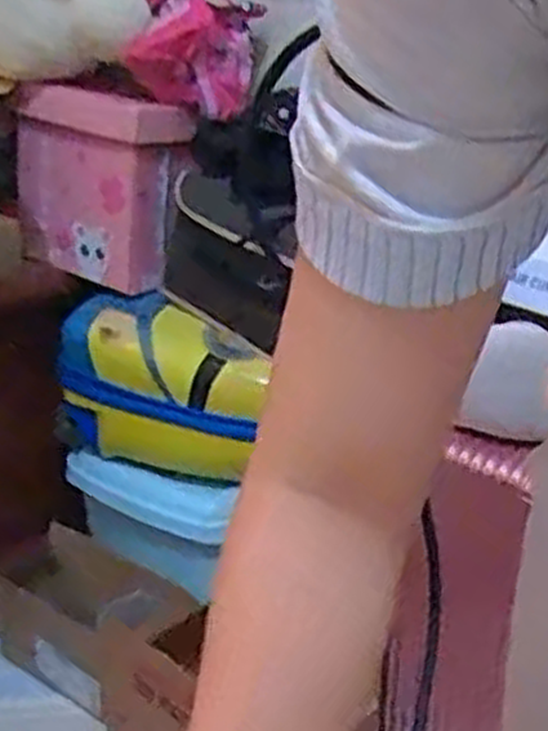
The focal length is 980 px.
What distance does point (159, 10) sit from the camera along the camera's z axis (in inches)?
52.08

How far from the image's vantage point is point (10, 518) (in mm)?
1629

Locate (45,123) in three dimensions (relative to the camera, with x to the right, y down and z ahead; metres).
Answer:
(-0.297, -0.317, 1.363)

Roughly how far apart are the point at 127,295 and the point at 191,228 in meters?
0.138

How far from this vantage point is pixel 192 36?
1.294m

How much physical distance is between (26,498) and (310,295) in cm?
138.1

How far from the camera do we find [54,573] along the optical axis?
58.85 inches

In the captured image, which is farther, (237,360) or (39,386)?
(39,386)

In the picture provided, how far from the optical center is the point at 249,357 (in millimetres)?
1332

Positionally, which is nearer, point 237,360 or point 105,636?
point 237,360

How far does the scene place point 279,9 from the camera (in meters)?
1.384

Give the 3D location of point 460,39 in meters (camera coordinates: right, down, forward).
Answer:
(0.049, -0.085, 0.260)

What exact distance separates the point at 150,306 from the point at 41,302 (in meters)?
0.244

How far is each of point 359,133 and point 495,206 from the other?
4.6cm

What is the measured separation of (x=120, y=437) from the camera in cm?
142.6

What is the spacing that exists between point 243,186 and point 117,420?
37.6 cm

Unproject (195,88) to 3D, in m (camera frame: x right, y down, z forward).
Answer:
(-0.097, -0.353, 1.302)

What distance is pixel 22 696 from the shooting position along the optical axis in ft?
4.796

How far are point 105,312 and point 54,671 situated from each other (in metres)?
0.576

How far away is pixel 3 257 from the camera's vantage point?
56.09 inches
